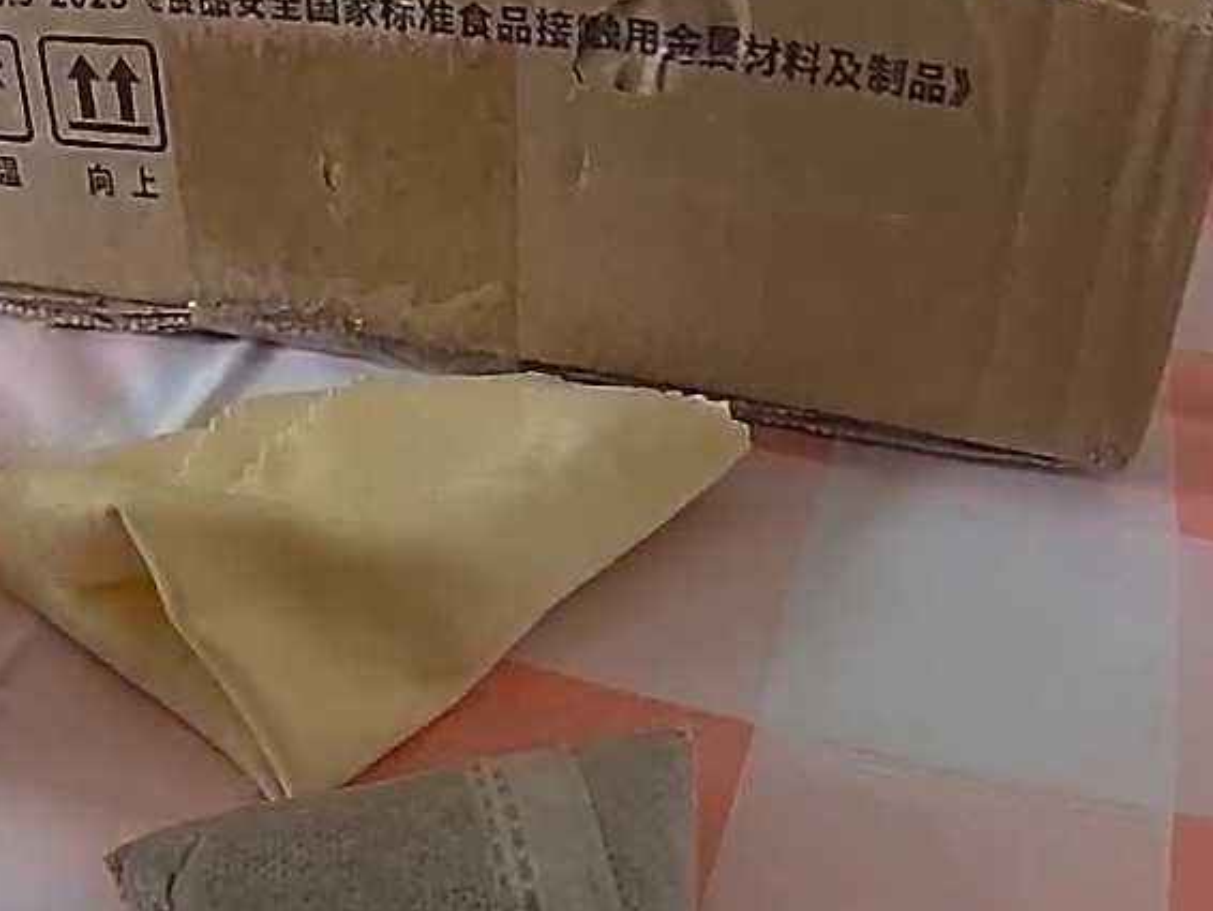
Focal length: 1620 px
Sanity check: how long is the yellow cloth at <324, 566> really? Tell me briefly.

That's around 3.6 inches.

